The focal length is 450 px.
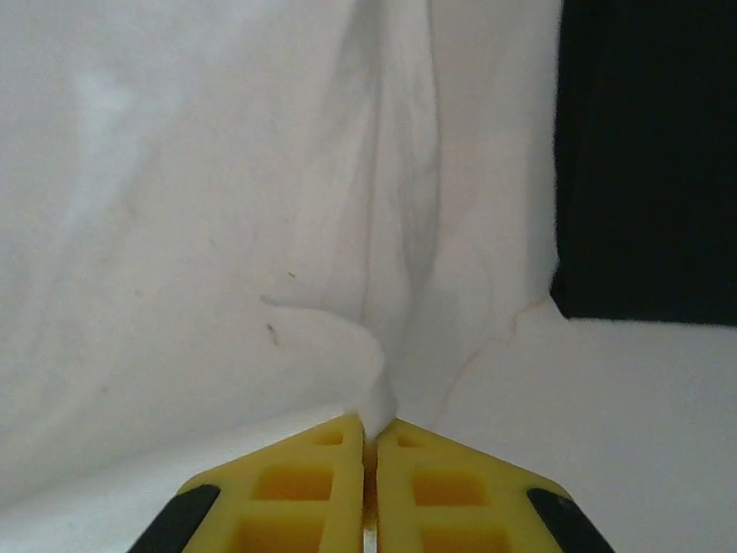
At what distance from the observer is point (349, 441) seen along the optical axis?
0.078 m

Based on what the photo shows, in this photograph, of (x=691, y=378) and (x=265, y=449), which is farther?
(x=691, y=378)

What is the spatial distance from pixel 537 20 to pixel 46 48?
21.1cm

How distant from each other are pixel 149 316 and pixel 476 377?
0.478 feet

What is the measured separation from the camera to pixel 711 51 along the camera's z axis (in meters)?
0.139

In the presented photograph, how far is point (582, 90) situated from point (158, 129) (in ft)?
0.570

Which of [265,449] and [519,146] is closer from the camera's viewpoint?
[265,449]

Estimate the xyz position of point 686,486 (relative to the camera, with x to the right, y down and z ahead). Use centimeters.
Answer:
(13.4, 8.8, 18.8)

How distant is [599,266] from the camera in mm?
161

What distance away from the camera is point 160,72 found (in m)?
0.194

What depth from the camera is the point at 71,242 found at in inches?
7.91

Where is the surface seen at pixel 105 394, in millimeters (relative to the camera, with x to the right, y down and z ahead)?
(-119, 54, 204)

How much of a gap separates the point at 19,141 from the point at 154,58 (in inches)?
2.85

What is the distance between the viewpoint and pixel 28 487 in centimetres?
20.9

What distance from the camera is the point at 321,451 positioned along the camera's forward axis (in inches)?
2.94

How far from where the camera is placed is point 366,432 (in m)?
0.084

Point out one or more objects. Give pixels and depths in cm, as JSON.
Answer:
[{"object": "black garment", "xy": [645, 161], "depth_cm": 15.0}]
